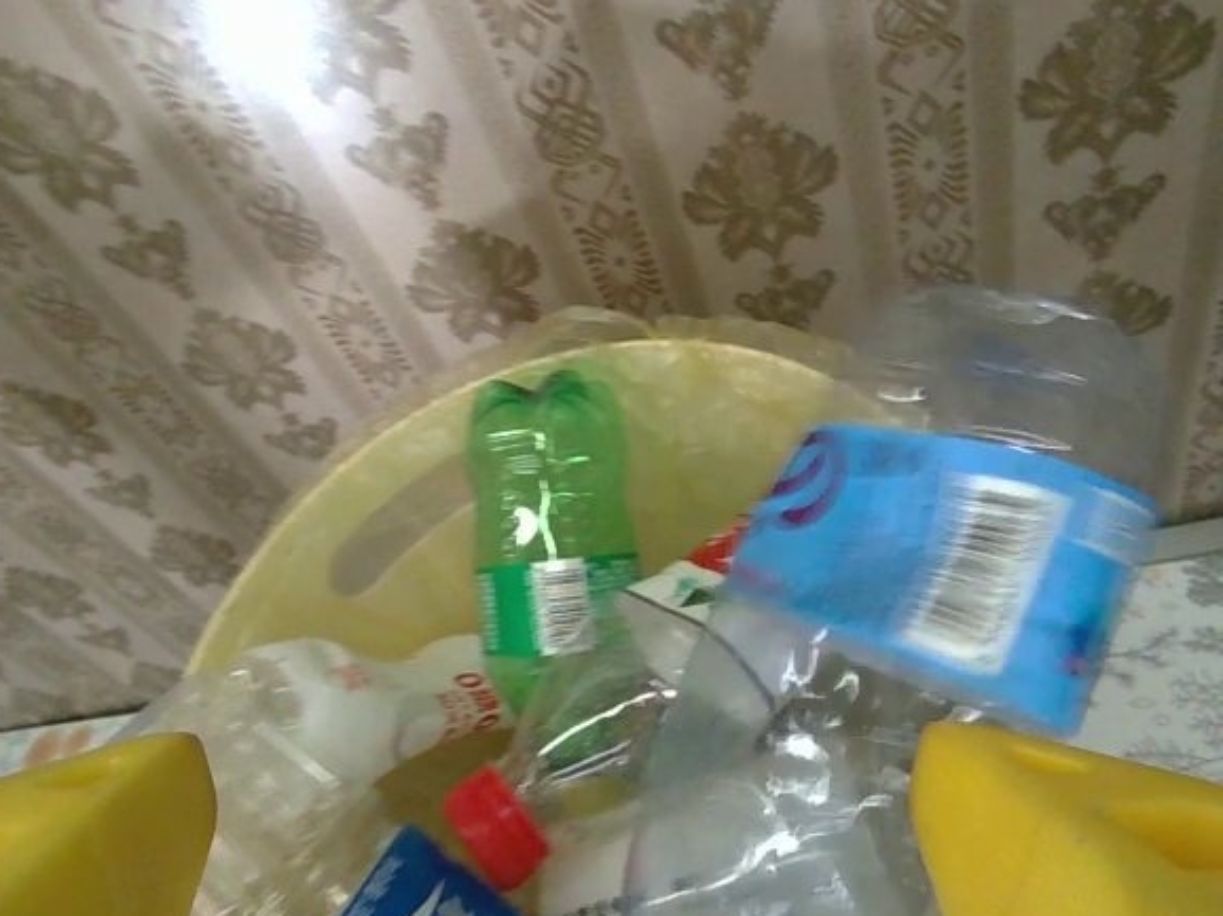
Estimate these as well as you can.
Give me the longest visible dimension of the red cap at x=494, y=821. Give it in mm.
Best guess, 31 millimeters.
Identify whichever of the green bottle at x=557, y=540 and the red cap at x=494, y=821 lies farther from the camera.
The green bottle.
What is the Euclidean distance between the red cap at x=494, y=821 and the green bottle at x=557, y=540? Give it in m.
Roughly 0.094 meters.
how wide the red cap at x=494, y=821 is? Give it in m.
I'd put it at 0.020 meters.
